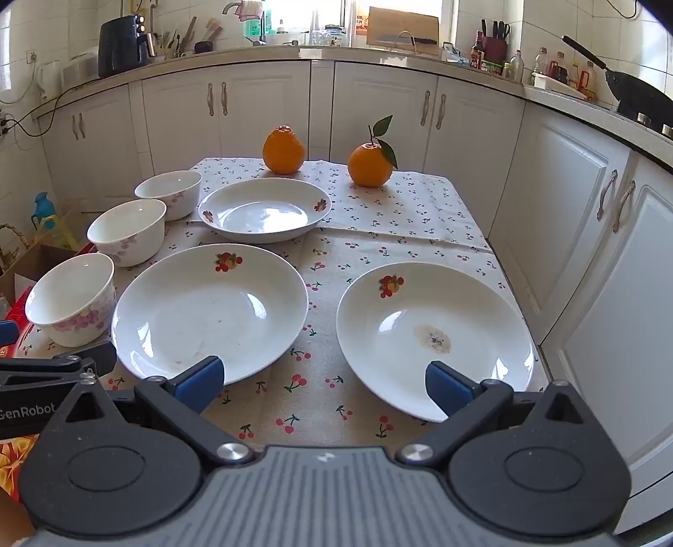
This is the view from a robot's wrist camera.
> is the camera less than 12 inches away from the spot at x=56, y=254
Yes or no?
No.
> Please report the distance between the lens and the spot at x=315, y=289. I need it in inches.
Somewhere near 12.8 inches.
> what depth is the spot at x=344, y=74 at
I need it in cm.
Approximately 94.2 centimeters.
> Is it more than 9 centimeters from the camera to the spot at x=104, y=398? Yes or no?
No.
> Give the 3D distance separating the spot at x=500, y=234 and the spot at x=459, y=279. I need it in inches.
Estimated: 43.5 inches.
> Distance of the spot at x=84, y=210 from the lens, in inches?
55.0 inches, roughly.
